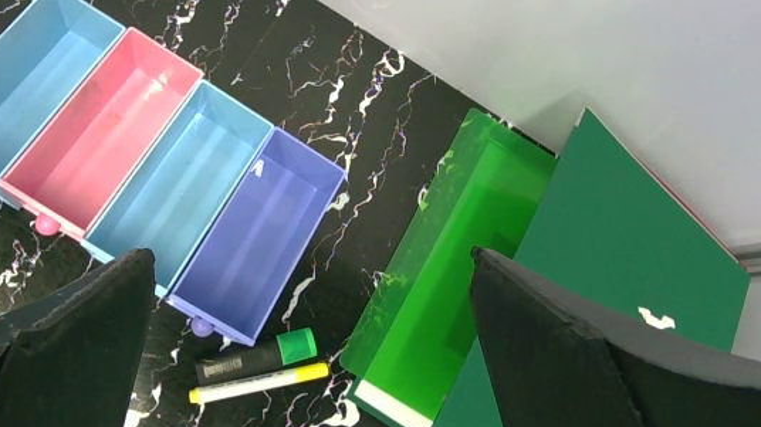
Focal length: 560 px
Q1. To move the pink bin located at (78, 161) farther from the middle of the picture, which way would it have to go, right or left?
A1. Left.

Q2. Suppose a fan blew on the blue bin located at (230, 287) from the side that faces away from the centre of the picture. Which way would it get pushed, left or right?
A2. Right.

